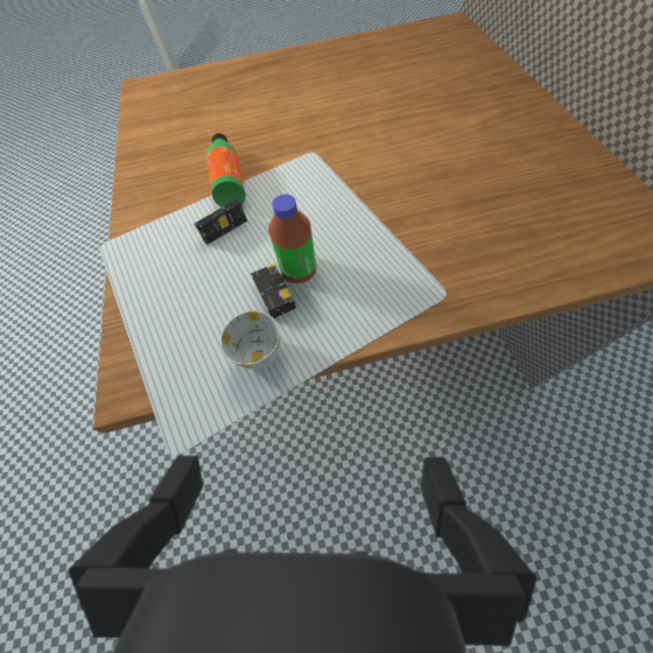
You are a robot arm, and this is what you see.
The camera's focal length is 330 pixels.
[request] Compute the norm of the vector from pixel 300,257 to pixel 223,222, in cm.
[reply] 18.1cm
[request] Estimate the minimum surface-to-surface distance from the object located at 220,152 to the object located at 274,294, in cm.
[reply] 16.8cm
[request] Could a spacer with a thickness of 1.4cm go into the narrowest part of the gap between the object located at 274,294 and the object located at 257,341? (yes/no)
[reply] yes
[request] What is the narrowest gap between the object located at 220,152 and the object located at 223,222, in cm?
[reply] 2.7cm
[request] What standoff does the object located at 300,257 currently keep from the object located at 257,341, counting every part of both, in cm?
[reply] 8.7cm
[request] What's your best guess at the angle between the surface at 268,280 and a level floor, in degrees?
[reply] 0°
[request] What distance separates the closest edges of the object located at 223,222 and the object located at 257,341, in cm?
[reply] 19.3cm
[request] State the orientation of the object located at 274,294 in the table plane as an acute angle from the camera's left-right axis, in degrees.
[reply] 64°
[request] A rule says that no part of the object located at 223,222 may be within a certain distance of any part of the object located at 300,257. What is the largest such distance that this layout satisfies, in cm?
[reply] 11.6cm
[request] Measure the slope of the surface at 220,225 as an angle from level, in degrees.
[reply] 90°
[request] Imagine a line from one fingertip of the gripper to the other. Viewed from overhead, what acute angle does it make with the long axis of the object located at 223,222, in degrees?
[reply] 39°
